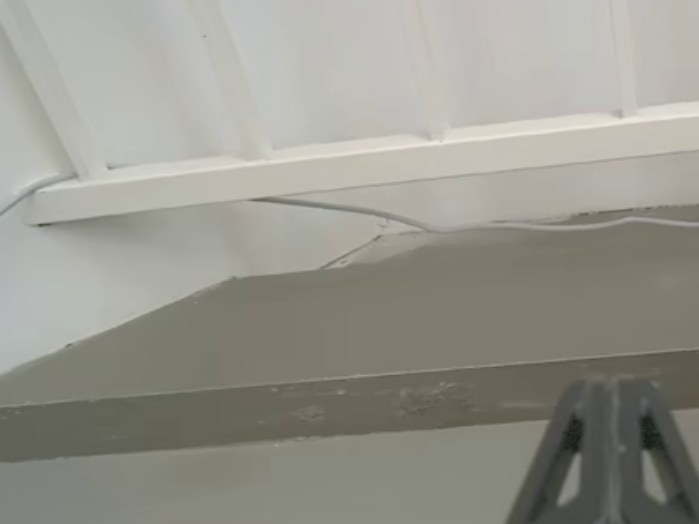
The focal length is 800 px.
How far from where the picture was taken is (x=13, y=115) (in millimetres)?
962

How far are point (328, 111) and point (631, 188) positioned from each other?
1.340 feet

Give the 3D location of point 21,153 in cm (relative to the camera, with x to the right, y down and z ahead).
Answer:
(-33.4, -11.1, 97.8)

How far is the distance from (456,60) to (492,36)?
0.055 meters

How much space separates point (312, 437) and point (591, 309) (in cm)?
32.6

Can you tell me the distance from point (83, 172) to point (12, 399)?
0.855ft

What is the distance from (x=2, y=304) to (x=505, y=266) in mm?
561

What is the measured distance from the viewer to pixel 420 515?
0.729 metres

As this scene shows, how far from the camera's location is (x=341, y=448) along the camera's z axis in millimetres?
848

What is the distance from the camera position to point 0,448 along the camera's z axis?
3.305 feet

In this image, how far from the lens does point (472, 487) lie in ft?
2.418

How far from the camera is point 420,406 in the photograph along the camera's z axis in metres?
0.820

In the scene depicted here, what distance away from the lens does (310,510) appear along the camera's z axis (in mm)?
783

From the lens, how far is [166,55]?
1010 mm

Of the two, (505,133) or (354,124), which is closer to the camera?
(505,133)

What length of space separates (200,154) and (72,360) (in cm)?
28.1

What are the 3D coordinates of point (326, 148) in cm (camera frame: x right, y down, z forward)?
(-2.0, -11.7, 88.5)

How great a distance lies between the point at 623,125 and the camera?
0.751m

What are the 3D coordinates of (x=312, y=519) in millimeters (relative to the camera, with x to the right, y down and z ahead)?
(-35, 242, 769)
